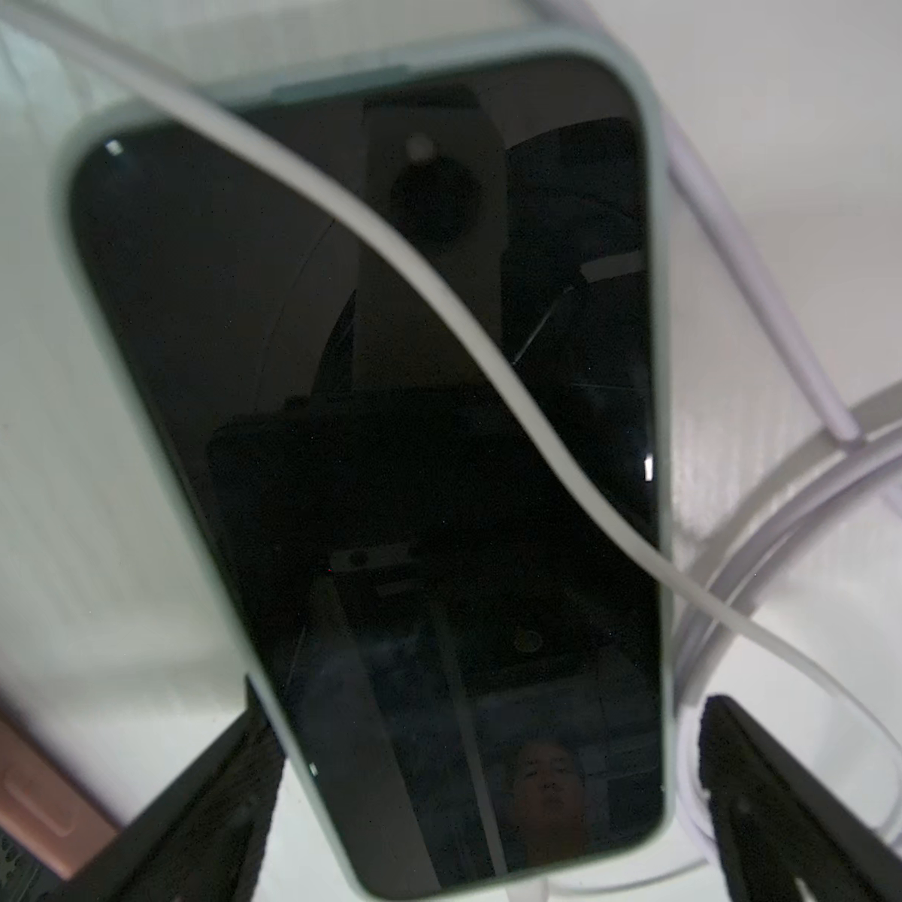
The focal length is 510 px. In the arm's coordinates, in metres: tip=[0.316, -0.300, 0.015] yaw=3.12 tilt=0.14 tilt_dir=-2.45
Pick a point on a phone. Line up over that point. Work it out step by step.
Phone: at (453, 622)
Where the gripper would land: (494, 717)
Offset right in the picture ≈ -0.007 m
Offset up in the picture ≈ 0.022 m
Picture right, in the arm's axes = (cos(yaw), sin(yaw)) = (cos(3.12), sin(3.12)) = (-1.000, 0.022)
Picture up, in the arm's axes = (-sin(yaw), cos(yaw)) = (-0.022, -1.000)
Move = offset right × picture right + offset up × picture up = -0.007 × (-1.000, 0.022) + 0.022 × (-0.022, -1.000) = (0.007, -0.022) m
New position = tip + move = (0.316, -0.300) + (0.007, -0.022) = (0.323, -0.322) m
Distance to move = √(0.007² + (-0.022)²) = 0.023 m
Lined up to begin with (within 0.02 m)? 0.023 ≥ 0.02, so no
